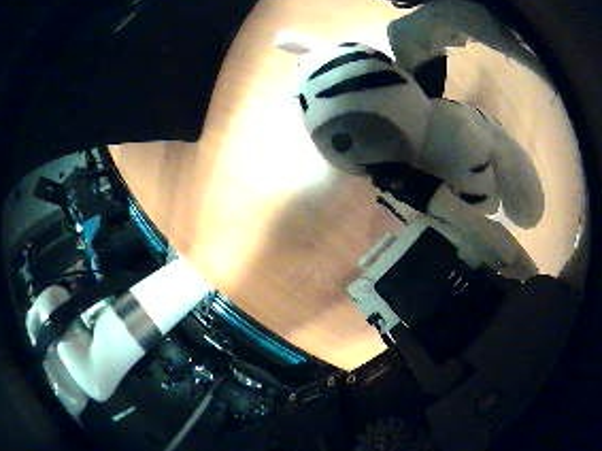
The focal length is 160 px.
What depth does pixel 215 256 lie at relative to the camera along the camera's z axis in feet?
0.609

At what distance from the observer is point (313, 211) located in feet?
0.430

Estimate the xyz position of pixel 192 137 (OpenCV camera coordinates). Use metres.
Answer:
(-0.110, -0.090, 0.128)

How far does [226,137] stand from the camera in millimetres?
128

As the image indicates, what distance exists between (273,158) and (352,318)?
0.180 meters

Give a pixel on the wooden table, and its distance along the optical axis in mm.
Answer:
(275,228), 146 mm

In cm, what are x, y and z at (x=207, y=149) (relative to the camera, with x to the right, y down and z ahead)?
(-9.5, -7.7, 13.8)

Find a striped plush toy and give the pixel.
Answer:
(381,115)

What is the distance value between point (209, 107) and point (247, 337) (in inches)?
16.70

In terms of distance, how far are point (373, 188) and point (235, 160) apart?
121mm

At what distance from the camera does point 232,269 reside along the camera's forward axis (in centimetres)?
18.3

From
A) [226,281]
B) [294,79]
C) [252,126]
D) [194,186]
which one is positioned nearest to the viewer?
[294,79]

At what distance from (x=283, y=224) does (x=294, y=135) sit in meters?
0.076

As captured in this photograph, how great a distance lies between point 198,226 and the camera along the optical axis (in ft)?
0.581

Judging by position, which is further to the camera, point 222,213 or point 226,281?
point 226,281

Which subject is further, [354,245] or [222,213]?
[222,213]

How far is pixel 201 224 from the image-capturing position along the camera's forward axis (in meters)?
0.174

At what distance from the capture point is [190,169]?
15.2 centimetres

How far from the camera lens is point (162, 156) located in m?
0.159
